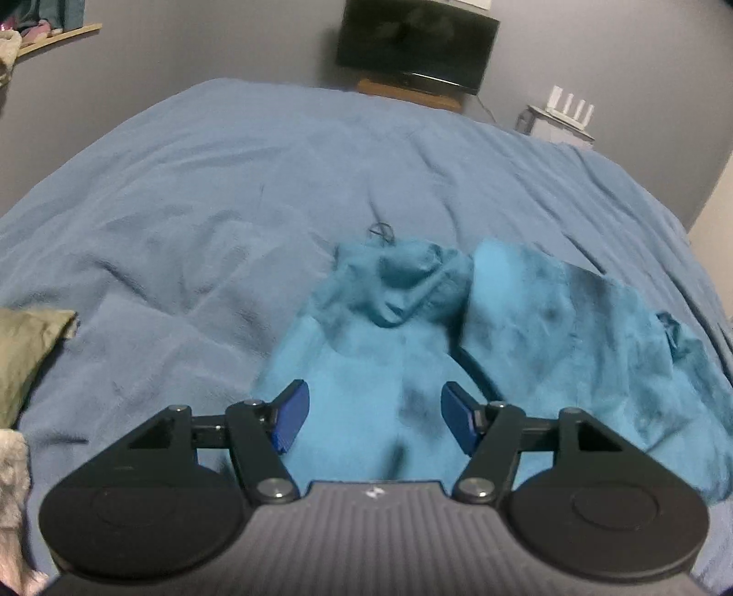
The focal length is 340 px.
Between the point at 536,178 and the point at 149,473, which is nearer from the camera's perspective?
the point at 149,473

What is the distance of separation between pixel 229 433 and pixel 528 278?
332 mm

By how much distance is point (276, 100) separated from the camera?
2.607 ft

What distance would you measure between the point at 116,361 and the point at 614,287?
0.528m

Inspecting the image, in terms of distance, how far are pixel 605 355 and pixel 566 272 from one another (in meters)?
0.101

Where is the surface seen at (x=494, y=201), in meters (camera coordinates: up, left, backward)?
(0.192, -0.233, -0.594)

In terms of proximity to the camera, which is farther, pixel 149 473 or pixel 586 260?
pixel 586 260

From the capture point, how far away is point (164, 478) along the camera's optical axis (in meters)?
0.055

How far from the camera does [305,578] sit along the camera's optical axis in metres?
0.038

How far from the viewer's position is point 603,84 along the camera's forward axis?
4.805 ft

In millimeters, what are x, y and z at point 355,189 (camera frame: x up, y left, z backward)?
(186, 24, -538)

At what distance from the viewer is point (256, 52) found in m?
1.620

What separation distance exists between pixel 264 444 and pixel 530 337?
288mm

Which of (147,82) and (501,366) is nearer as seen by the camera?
(501,366)

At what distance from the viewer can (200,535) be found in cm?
4.2

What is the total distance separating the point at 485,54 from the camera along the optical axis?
1.468 metres

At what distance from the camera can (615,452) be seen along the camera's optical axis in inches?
2.60

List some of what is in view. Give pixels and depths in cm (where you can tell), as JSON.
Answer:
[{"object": "white router", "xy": [566, 117], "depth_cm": 163.0}, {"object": "bright teal garment", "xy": [527, 321], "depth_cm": 31.0}, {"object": "dark screen", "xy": [417, 46], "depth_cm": 149.4}, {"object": "blue bedspread", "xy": [229, 184]}, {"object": "olive cloth", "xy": [23, 349]}]
